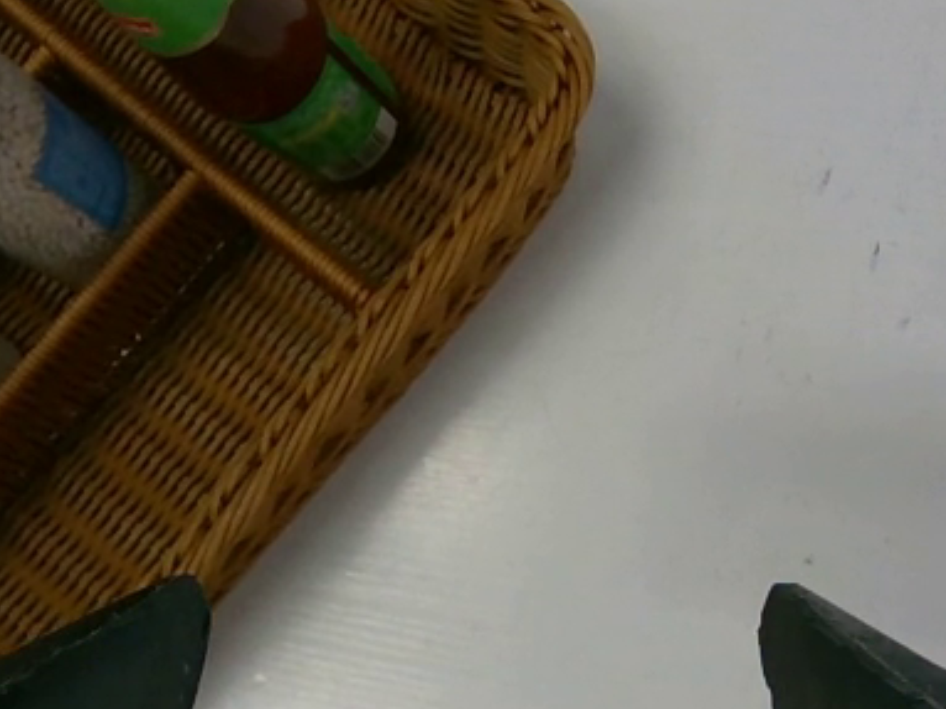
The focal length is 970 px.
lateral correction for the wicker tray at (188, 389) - Left
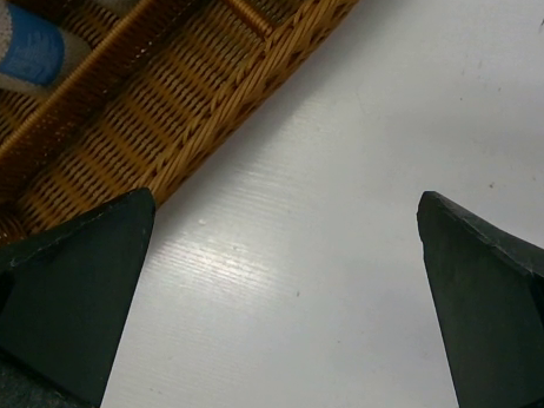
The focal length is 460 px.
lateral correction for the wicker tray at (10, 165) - Left
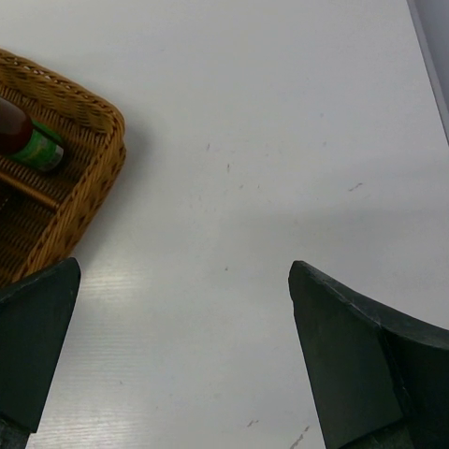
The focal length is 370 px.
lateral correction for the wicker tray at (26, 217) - Left
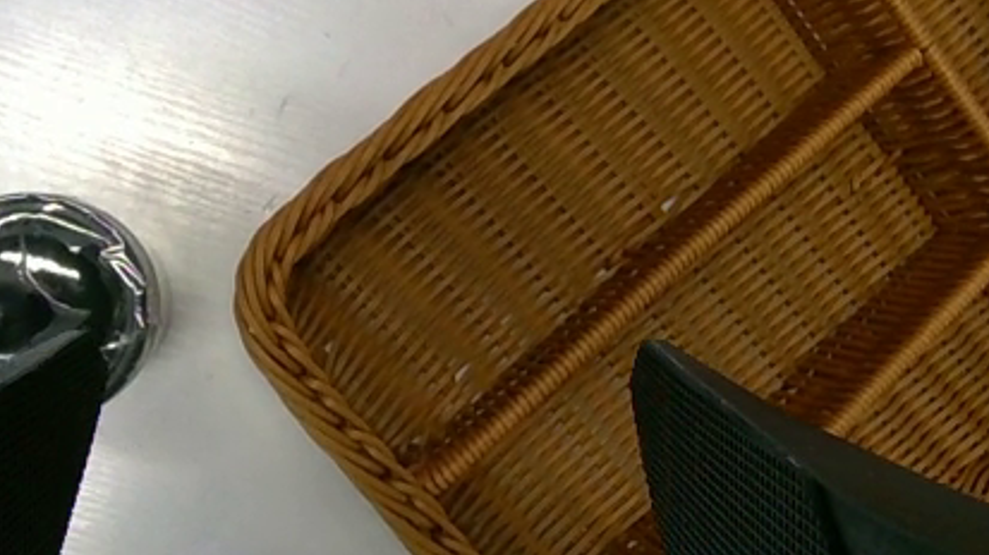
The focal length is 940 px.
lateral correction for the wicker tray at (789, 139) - Right
